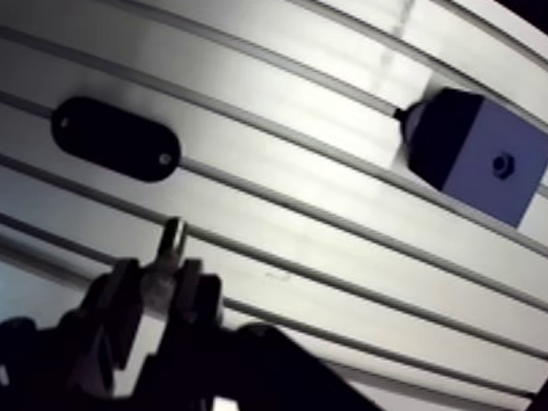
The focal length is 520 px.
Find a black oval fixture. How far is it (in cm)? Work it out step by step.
Position in the image: (102, 133)
Edges: (105, 166), (125, 111)
Size in pixels = √((125 - 105)² + (166 - 111)²) = 59 px
Physical size ≈ 4.4 cm
Depth = focal length × physical size / size in pixels = 520 × 4.4 / 59 = 38.8 cm
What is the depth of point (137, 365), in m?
0.441
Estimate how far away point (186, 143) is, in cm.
39.3
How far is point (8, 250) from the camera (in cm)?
41.3
